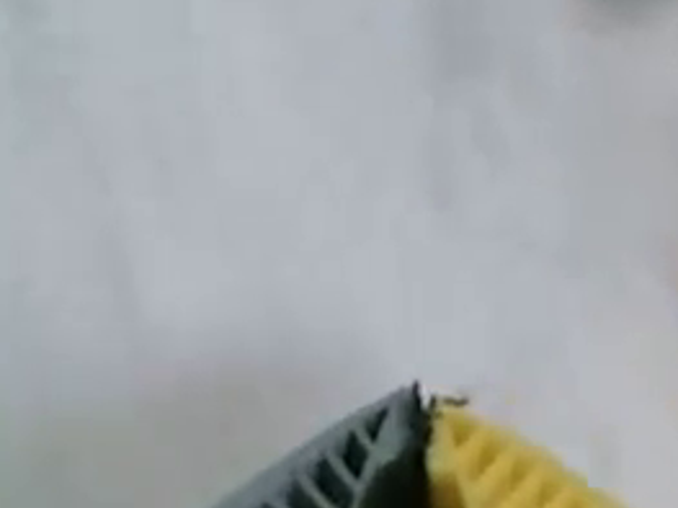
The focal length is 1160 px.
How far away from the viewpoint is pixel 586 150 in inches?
6.38

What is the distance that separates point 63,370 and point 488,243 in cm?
6.1

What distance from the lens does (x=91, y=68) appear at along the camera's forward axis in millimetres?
180

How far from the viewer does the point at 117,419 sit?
16.5 centimetres

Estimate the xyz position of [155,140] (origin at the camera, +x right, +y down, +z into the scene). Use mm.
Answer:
(-26, -17, 175)

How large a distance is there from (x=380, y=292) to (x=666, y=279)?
0.04 meters

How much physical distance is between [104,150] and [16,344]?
1.18 inches

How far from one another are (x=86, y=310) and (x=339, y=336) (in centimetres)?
3.6

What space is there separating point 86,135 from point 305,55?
3.4cm

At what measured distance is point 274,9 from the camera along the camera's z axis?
17.7cm

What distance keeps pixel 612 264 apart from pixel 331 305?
40 mm

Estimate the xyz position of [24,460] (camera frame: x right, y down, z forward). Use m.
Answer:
(-0.042, 0.028, 0.166)

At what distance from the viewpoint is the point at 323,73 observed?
173 mm

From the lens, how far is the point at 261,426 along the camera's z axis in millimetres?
161

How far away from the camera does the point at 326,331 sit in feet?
0.53

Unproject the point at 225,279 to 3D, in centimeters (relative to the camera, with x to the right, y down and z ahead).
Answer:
(-1.6, 0.4, 16.7)

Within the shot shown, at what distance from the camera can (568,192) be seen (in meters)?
0.16

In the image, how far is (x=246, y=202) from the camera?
170 mm
